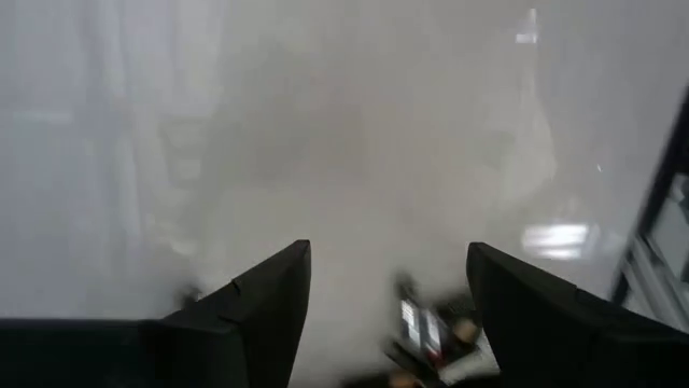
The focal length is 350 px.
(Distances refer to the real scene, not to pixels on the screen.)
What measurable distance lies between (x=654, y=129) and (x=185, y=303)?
11.79 inches

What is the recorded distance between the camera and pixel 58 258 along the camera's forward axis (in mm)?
155

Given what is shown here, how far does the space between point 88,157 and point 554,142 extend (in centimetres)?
24.0

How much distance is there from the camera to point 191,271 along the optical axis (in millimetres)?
172

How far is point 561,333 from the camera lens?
0.06 metres

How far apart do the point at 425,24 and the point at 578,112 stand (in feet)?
0.36

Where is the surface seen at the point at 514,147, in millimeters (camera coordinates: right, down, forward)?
(95, -29, 198)

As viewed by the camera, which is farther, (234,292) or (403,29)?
(403,29)

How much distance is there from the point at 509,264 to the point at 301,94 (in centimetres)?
11.6

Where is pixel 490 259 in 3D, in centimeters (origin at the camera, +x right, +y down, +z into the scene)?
(3.6, 1.6, 8.8)

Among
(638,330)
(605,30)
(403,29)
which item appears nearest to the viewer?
(638,330)

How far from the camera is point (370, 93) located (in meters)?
0.17

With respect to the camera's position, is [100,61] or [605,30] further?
[605,30]

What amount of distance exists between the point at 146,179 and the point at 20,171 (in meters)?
0.05

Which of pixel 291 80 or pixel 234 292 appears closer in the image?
pixel 234 292

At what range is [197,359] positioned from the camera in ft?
0.15

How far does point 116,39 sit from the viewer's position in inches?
5.37

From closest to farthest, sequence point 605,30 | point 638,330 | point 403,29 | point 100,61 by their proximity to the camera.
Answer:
1. point 638,330
2. point 100,61
3. point 403,29
4. point 605,30

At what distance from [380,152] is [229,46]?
0.277 feet

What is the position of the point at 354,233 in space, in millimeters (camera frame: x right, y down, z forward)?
(4, 19, 189)

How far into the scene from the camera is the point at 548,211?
0.22m

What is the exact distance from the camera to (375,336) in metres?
0.21

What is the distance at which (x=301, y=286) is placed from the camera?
93mm
